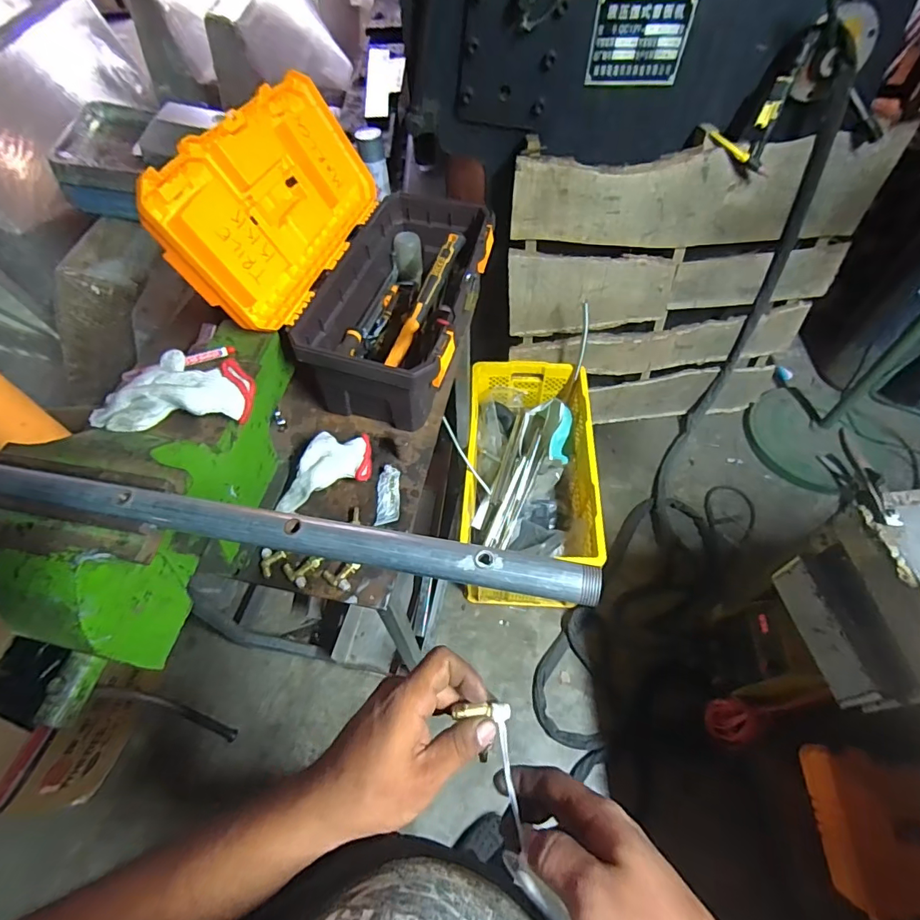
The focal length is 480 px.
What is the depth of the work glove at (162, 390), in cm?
55.8
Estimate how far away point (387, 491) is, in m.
0.68
